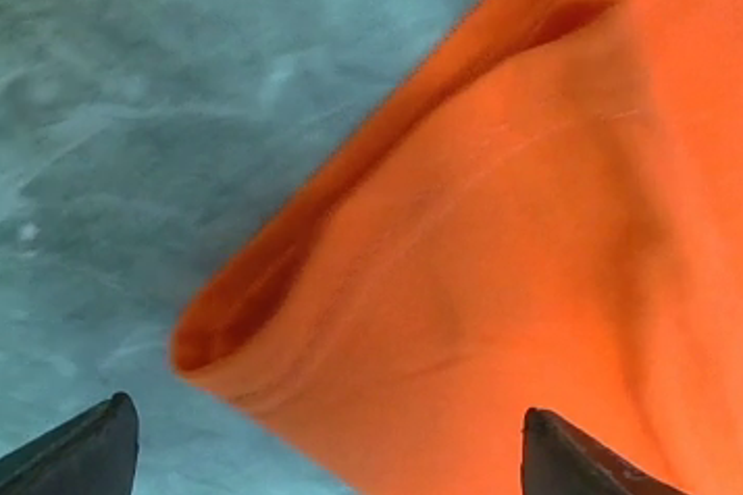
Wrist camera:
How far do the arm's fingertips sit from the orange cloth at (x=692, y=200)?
10 cm
